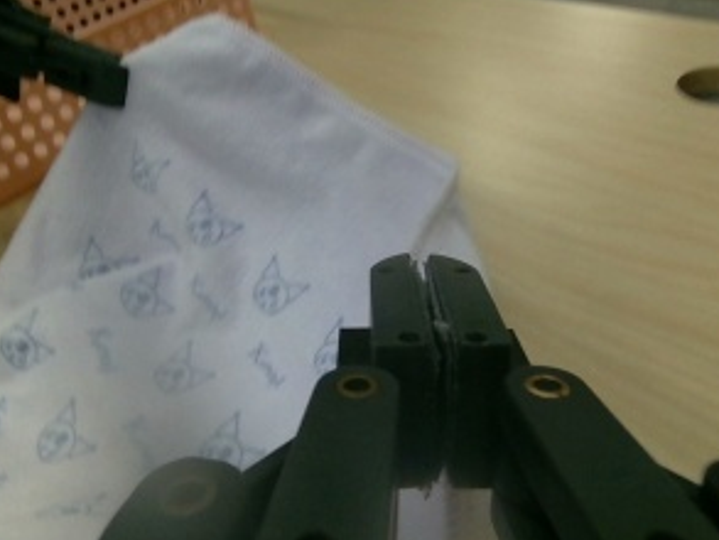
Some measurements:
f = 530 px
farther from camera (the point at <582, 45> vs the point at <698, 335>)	the point at <582, 45>
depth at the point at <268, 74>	25.8 cm
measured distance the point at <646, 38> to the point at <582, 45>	4.4 cm
